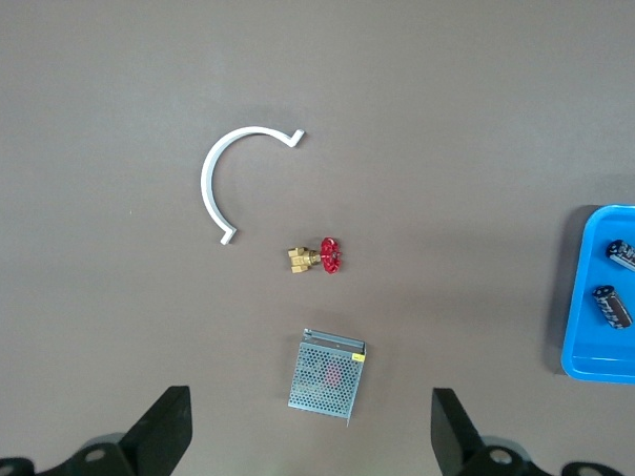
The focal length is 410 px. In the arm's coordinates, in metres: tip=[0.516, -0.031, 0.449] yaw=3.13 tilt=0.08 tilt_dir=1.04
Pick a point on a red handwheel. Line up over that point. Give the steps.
Red handwheel: pixel (329, 252)
Where the gripper would land: (342, 250)
Gap right in the picture ~ -0.016 m
Gap up in the picture ~ 0.003 m
Picture right, in the arm's axes = (cos(yaw), sin(yaw)) = (cos(3.13), sin(3.13)) = (-1.000, 0.012)
Picture up, in the arm's axes = (-sin(yaw), cos(yaw)) = (-0.012, -1.000)
Move = gap right * picture right + gap up * picture up = -0.016 * (-1.000, 0.012) + 0.003 * (-0.012, -1.000) = (0.016, -0.003) m
Goal = tip + move = (0.516, -0.031) + (0.016, -0.003) = (0.532, -0.034) m
Distance to move = sqrt(0.016**2 + (-0.003)**2) = 0.016 m
Already lined up (within 0.02 m)? 0.016 < 0.02, so yes
